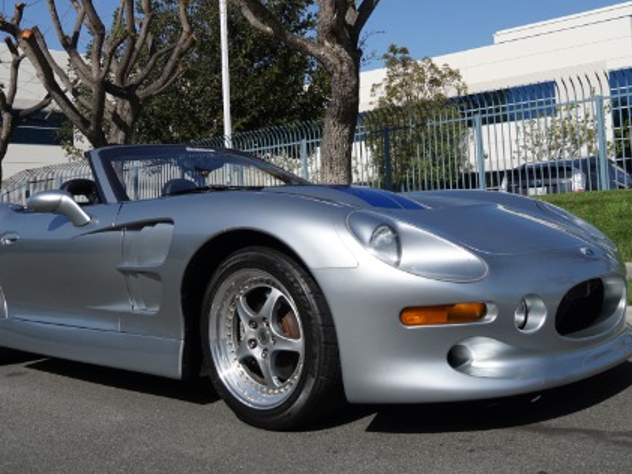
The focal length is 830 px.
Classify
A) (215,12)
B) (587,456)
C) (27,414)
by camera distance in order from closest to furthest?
(587,456)
(27,414)
(215,12)

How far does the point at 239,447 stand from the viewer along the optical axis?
11.4ft

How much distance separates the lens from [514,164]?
14240 millimetres

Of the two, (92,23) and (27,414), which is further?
(92,23)

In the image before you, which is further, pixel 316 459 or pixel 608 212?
pixel 608 212

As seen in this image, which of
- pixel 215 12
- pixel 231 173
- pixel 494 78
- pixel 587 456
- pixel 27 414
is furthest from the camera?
pixel 494 78

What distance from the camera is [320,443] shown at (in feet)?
11.4

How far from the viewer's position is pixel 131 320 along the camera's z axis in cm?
411

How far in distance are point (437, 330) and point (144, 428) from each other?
150 centimetres

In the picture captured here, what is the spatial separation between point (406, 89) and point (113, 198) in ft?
108

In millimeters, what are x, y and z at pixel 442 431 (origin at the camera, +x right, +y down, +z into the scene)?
(529, 816, 3523)

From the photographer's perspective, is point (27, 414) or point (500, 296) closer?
point (500, 296)

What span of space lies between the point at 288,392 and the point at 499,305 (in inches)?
37.8

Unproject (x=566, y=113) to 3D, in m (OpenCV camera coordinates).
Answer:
(3.94, -1.95, 13.13)

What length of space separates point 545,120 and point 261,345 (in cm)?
1057

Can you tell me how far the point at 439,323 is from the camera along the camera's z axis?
3.23 metres

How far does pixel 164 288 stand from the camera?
3941 millimetres

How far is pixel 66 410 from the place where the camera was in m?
4.26

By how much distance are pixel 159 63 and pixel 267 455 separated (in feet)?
73.2

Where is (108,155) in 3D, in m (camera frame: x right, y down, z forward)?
(-1.21, -0.48, 4.83)

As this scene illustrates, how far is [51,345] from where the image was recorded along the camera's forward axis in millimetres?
4597

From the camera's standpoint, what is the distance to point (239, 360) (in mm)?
3789

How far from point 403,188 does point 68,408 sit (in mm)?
10357
